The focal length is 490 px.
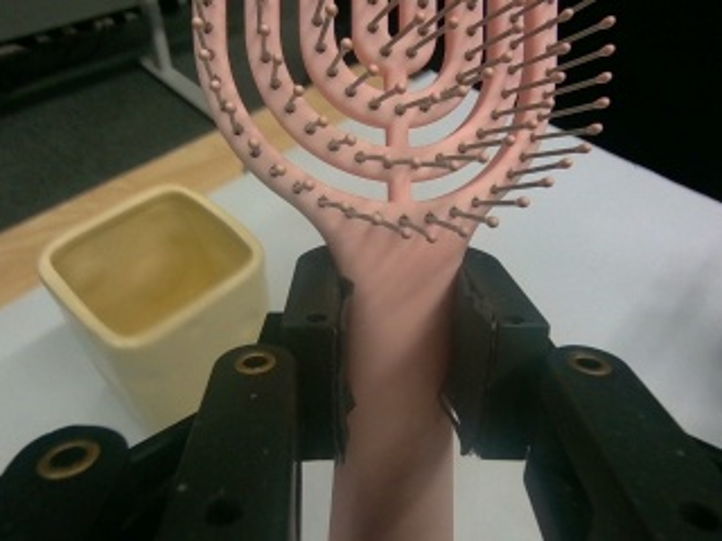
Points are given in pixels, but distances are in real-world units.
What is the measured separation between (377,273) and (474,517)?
228 millimetres

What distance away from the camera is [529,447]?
3.05 inches

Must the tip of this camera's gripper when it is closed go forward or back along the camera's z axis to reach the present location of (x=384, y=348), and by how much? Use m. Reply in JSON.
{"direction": "back", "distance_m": 0.023}

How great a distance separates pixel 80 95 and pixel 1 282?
154.2 centimetres

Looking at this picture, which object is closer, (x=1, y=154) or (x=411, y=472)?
(x=411, y=472)

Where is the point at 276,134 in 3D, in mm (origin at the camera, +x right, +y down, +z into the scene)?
(-83, -133, 475)

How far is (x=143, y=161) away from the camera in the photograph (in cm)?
142.1

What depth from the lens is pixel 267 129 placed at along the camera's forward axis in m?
0.484

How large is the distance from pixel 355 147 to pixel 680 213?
45.8cm

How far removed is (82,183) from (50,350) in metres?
1.221

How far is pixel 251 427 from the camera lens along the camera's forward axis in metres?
0.058

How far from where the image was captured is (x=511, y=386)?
7.7cm

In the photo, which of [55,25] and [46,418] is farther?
[55,25]

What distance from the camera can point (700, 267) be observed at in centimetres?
40.0

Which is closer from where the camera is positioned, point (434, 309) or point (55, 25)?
point (434, 309)

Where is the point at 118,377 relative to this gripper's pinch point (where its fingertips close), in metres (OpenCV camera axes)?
(-0.116, 0.041, 0.103)

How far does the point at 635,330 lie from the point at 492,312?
0.329m

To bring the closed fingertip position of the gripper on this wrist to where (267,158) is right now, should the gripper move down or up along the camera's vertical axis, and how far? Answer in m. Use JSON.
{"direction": "up", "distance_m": 0.027}

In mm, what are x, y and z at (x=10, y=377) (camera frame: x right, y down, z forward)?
(-215, 66, 292)

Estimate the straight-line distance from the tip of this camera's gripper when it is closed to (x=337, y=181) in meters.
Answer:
0.333

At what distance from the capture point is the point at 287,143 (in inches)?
18.30

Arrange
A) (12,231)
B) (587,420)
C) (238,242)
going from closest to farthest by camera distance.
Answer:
(587,420) < (238,242) < (12,231)

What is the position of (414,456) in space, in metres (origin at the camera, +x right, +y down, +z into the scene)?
(0.010, 0.036, 0.094)

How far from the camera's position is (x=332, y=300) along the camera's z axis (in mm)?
81

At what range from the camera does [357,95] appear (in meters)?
0.085

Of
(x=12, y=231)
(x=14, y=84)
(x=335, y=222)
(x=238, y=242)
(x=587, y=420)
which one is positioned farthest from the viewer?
(x=14, y=84)
